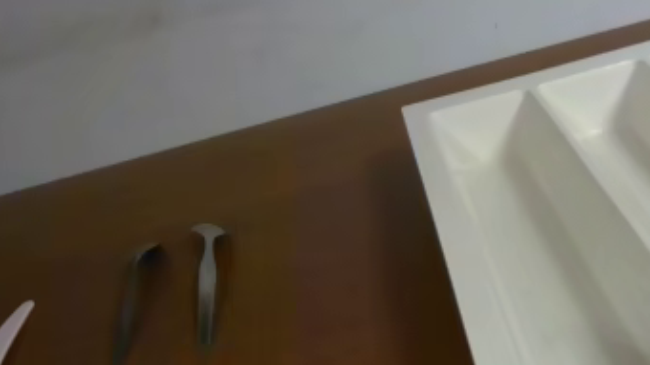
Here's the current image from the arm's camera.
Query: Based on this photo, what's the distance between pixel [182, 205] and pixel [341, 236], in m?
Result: 0.170 m
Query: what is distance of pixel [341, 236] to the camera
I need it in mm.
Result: 435 mm
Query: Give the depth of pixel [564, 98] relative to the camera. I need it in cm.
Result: 43.8 cm
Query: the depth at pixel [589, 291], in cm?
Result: 32.0 cm
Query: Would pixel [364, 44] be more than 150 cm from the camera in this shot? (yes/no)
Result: no
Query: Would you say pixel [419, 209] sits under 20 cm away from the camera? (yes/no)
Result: no
